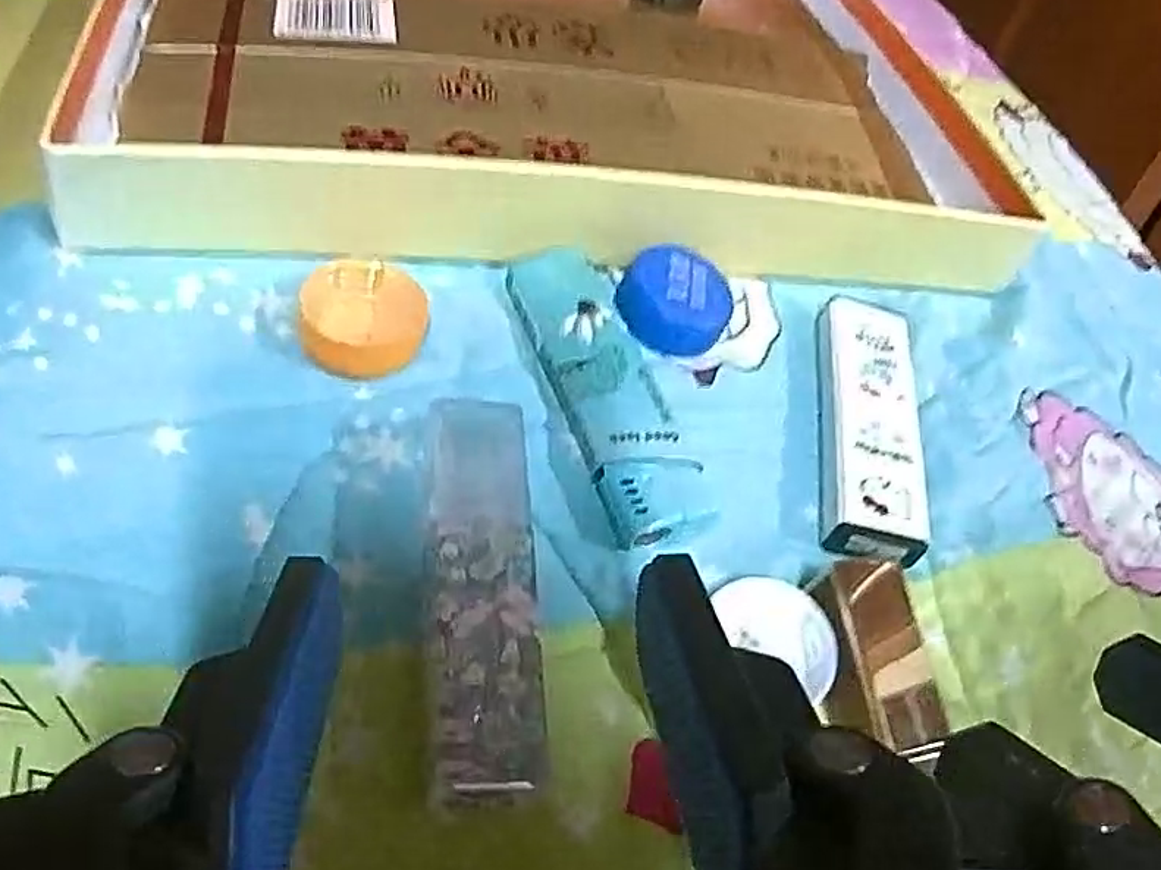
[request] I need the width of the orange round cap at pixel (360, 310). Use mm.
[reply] 30
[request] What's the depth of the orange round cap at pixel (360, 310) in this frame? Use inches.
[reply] 8.2
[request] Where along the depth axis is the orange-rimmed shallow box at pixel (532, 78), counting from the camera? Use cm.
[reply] 29.4
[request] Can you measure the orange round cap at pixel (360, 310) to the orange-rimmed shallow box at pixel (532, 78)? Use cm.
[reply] 12.6
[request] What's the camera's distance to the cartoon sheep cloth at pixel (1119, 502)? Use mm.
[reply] 228
